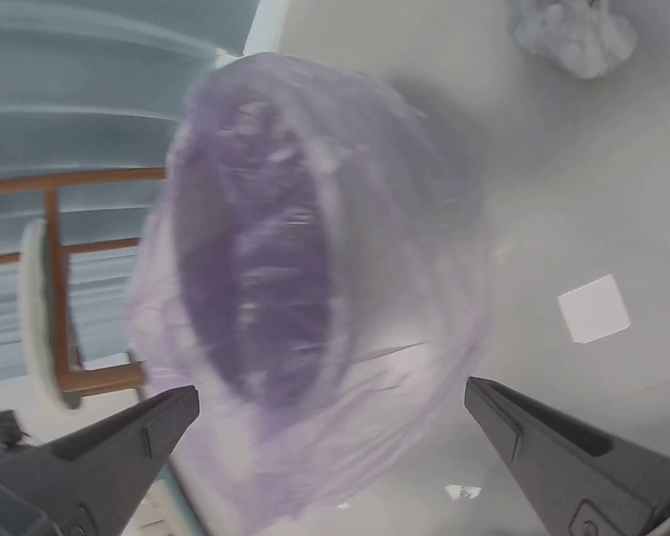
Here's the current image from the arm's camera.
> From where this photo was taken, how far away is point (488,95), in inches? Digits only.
10
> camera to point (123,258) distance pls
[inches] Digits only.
41
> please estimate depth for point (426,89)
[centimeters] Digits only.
29
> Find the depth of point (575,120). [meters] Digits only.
0.20
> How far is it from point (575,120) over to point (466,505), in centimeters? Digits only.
51
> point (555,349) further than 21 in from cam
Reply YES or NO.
NO
